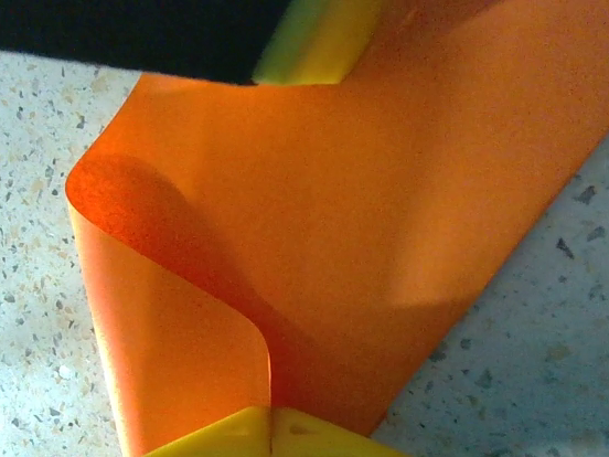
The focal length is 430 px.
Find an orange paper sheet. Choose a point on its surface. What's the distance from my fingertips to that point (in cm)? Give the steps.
Where the fingertips would meet: pixel (271, 429), depth ≈ 9.3 cm
Orange paper sheet: pixel (284, 243), depth ≈ 9.3 cm
Ahead = object depth - fingertip depth = 9.3 - 9.3 = 0.0 cm
Right of the fingertips ≈ 0.3 cm
Down from the fingertips ≈ -4.0 cm
Straight-line distance = √(ahead² + right² + down²) = √(0.0² + 0.3² + (-4.0)²) = 4.0 cm
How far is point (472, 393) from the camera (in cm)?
8.6
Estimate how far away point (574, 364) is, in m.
0.079
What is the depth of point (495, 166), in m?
0.077
